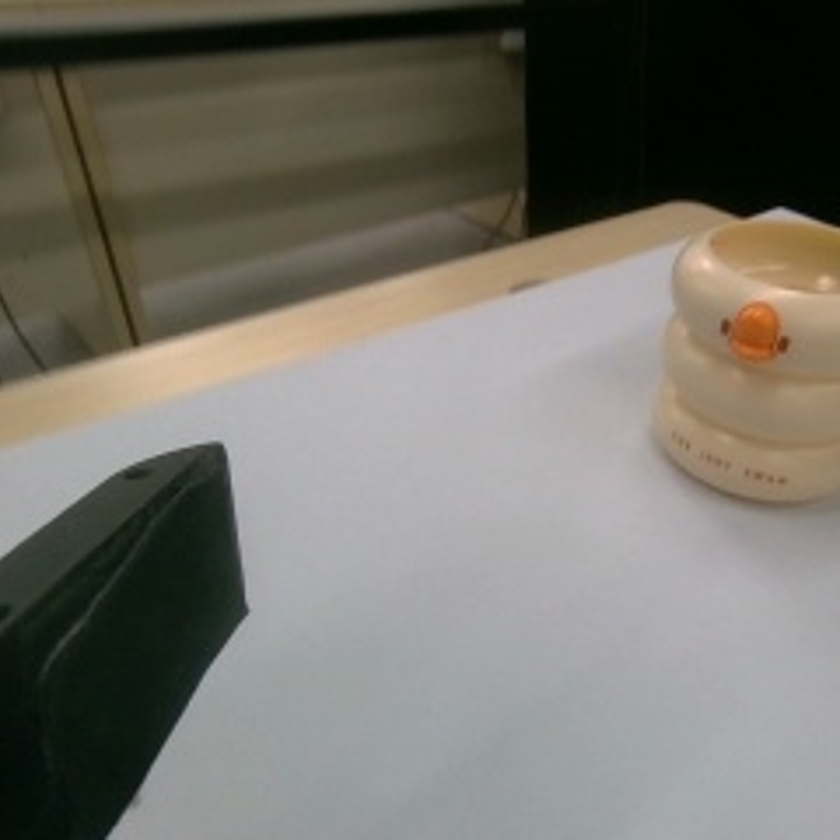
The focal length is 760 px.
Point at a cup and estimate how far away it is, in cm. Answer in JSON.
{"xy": [796, 358], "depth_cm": 28.3}
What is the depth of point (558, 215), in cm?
159.4
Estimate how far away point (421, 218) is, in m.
1.807
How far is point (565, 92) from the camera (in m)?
1.437
